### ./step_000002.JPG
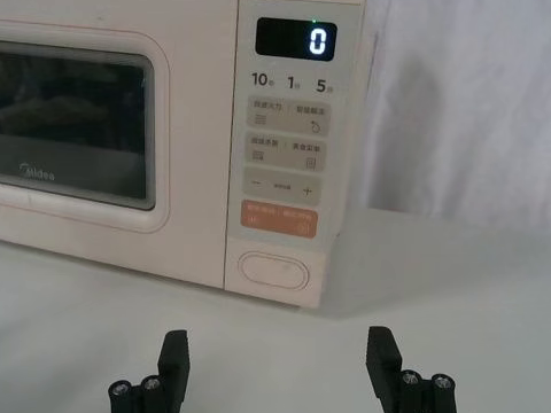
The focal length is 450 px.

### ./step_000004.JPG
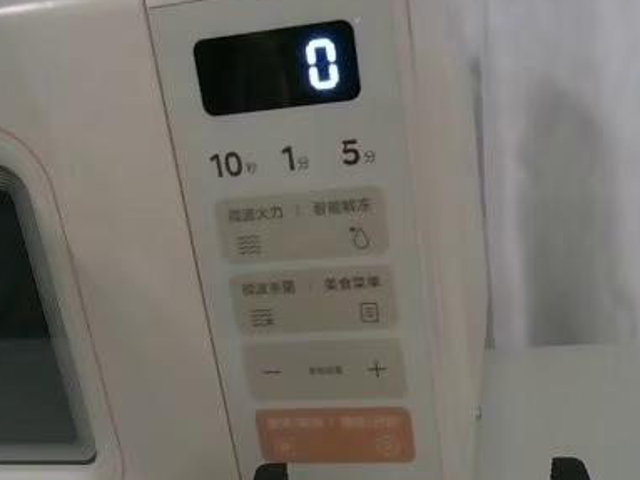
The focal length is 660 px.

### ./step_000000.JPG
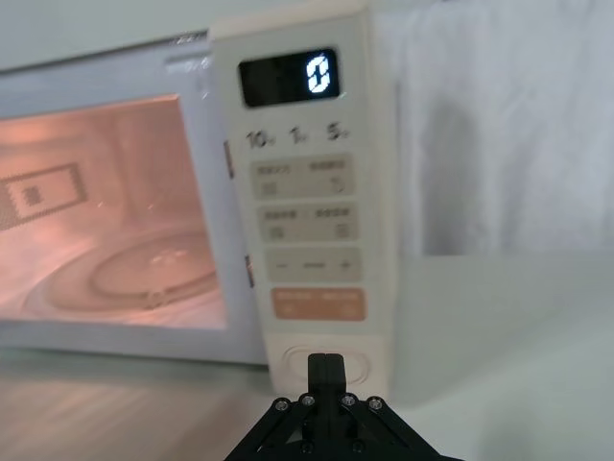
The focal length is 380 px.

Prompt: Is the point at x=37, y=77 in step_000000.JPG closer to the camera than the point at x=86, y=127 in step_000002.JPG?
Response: yes

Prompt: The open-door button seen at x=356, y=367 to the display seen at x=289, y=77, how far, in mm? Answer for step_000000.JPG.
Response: ~178 mm

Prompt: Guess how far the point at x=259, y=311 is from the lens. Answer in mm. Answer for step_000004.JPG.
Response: ~233 mm

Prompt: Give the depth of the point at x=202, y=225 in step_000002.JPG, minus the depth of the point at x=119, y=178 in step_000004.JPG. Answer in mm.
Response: 126 mm

